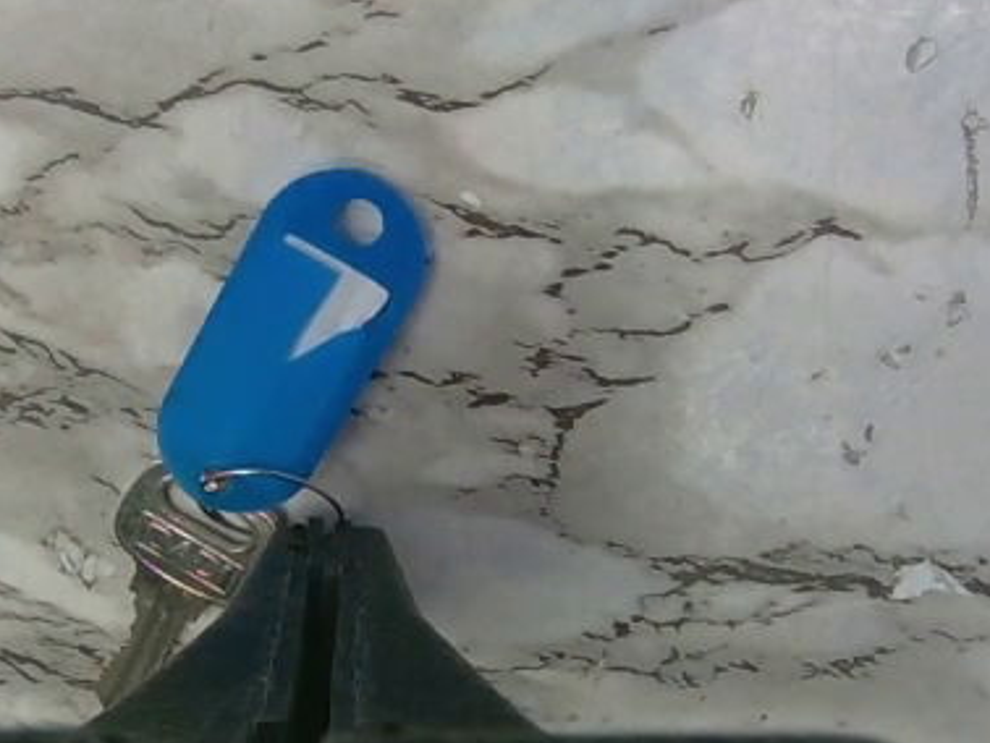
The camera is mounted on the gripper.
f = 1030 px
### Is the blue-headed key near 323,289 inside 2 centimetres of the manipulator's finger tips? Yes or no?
No

